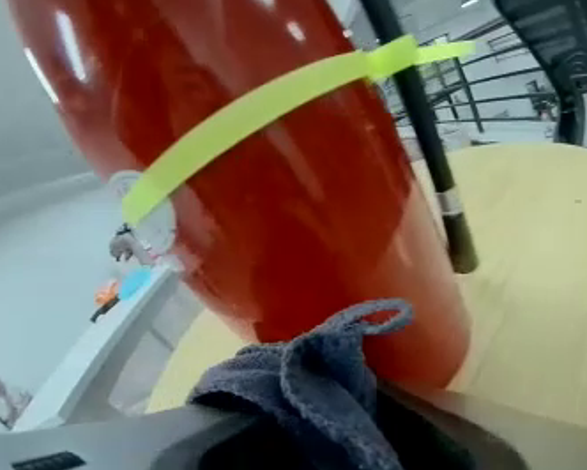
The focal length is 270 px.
Relative to the camera, the spot at pixel column 105, row 274 sits at a depth of 448.6 cm.
Relative to the camera, the spot at pixel column 110, row 303 sits at a depth of 105.0 cm.
Relative to the camera, the spot at pixel column 564, row 68 sits at a depth of 44.6 cm.
Relative to the camera, the spot at pixel column 167, row 285 sits at a depth of 83.3 cm.
